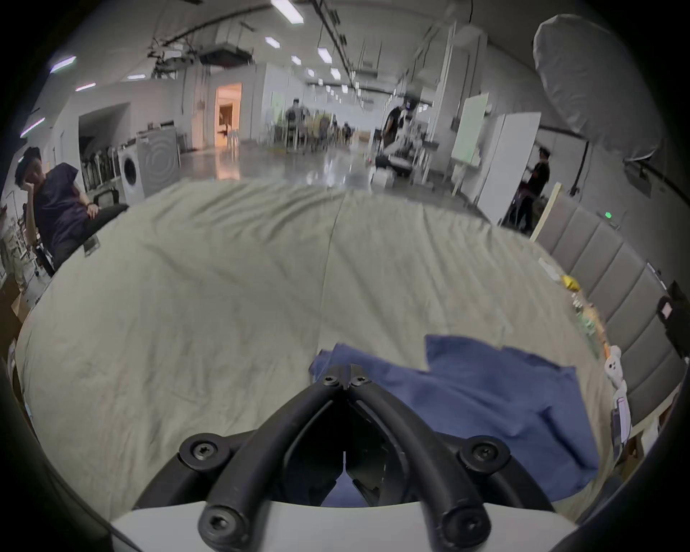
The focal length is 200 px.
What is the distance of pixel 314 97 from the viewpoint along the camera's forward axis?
4659mm

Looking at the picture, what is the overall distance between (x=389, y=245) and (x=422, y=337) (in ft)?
0.828

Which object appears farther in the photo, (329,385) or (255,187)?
(255,187)

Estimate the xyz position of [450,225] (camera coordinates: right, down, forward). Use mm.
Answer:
(382, -188, 666)

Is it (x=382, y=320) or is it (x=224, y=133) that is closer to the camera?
(x=382, y=320)

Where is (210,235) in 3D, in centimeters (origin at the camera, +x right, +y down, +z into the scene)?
(-30.9, -9.4, 39.7)

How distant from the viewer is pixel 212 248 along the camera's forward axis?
0.363m

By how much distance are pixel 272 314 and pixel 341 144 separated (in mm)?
6876

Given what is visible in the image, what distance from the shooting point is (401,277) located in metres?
0.381

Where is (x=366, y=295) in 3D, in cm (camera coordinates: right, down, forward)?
(3.4, 3.1, 33.0)

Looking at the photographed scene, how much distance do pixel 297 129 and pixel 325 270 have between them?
5.659m

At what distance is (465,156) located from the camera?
9.332 feet

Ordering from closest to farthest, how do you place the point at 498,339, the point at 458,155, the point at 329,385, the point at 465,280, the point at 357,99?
the point at 329,385 → the point at 498,339 → the point at 465,280 → the point at 458,155 → the point at 357,99

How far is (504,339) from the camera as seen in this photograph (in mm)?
293

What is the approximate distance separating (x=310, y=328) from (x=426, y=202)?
2747 millimetres

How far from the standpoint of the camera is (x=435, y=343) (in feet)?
0.895

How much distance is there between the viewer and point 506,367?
23.6cm

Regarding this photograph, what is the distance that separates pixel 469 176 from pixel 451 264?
12.714 ft

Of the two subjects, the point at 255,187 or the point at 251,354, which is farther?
the point at 255,187

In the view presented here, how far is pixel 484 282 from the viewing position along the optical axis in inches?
16.55

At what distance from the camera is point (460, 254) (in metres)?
0.503

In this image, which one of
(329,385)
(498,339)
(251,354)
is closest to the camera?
(329,385)

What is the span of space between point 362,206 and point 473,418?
62.6 cm
